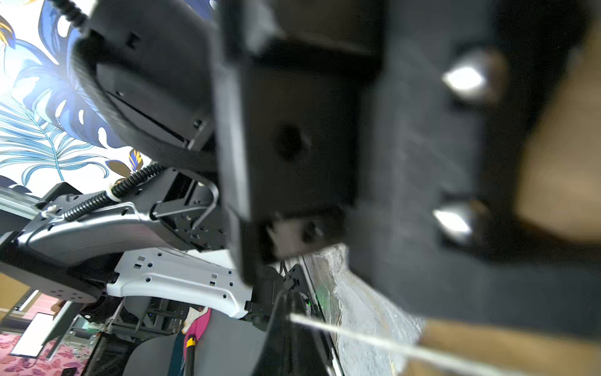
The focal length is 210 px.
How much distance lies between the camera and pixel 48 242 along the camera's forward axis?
0.658 feet

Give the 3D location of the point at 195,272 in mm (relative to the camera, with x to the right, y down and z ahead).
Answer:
(-145, 125, 317)

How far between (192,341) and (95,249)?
25.78 inches

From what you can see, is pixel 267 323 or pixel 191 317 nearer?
pixel 267 323

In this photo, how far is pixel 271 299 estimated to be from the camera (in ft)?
1.207

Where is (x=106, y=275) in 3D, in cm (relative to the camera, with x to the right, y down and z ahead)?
(-22.8, 10.6, 25.9)

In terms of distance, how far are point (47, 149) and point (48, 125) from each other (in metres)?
0.054

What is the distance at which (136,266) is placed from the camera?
0.283 m

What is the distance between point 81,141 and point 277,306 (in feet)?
2.062

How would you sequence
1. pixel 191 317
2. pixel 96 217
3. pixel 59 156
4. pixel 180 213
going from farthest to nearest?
pixel 191 317
pixel 59 156
pixel 96 217
pixel 180 213

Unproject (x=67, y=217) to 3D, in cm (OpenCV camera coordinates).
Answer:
(-20.4, 2.9, 19.1)

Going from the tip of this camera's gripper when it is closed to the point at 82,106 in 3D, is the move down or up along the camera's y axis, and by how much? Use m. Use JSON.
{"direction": "up", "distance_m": 0.206}

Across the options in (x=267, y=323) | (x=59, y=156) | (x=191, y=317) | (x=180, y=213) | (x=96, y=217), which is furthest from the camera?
(x=191, y=317)

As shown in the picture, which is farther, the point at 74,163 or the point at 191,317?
the point at 191,317

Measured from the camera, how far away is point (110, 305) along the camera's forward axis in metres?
0.297

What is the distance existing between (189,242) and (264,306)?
8.72 inches

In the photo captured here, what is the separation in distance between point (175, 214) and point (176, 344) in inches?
41.45

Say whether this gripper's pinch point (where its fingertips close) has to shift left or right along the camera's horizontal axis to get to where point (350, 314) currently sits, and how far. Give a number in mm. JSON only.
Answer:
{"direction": "right", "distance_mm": 102}

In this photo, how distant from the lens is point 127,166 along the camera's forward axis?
0.524 m

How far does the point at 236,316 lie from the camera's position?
337 millimetres

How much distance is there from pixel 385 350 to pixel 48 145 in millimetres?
755

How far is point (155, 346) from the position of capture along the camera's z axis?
3.297 feet

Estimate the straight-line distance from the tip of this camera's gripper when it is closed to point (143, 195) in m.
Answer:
0.164

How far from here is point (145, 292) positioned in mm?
283

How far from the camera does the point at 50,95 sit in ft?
1.408

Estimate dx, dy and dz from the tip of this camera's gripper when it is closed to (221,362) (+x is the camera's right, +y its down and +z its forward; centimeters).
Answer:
(-18.8, 39.8, 47.2)

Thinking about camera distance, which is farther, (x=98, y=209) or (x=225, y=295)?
(x=225, y=295)
